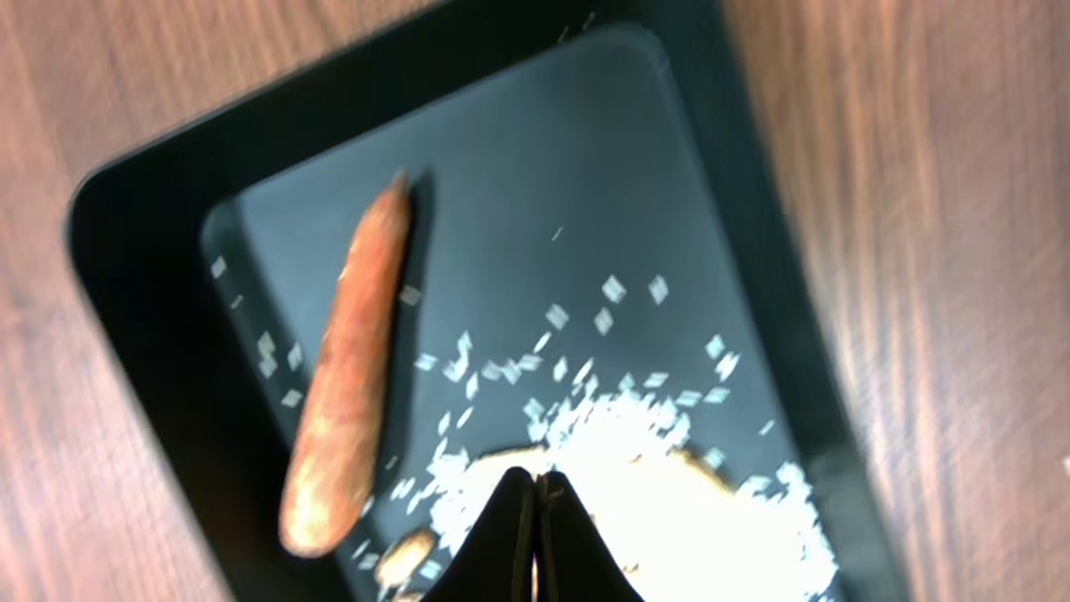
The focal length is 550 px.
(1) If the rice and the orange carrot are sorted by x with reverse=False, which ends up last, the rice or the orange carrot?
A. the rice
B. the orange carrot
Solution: A
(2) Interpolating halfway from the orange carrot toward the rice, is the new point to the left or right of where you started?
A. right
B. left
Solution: A
